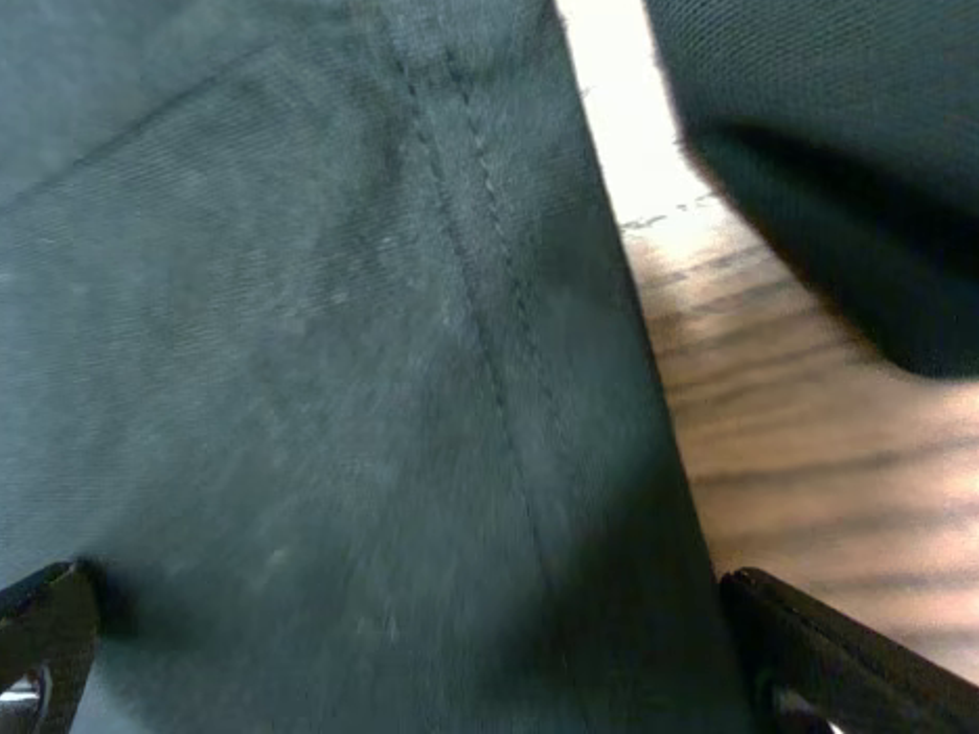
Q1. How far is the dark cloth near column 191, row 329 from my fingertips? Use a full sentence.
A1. Measured at the fingertips, my distance to the dark cloth near column 191, row 329 is 5.4 cm.

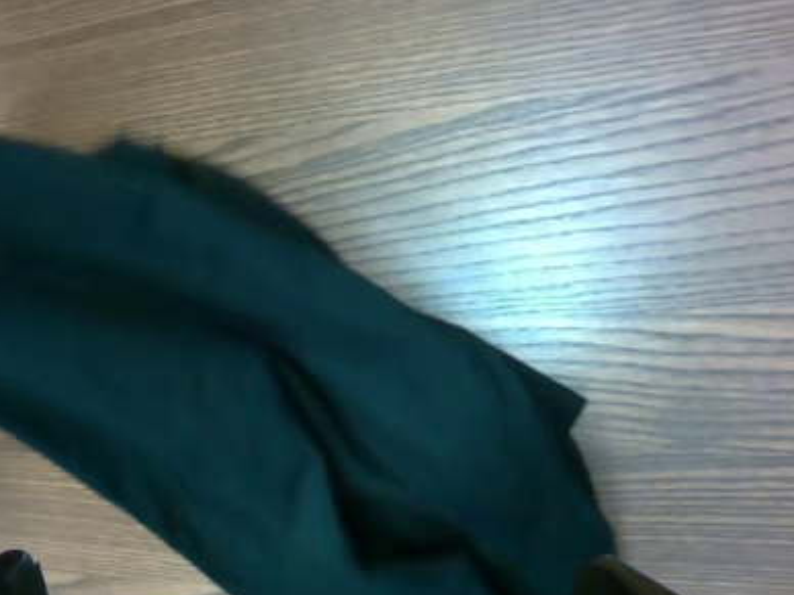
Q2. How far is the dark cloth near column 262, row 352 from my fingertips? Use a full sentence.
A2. Measured at the fingertips, my distance to the dark cloth near column 262, row 352 is 28.7 cm.

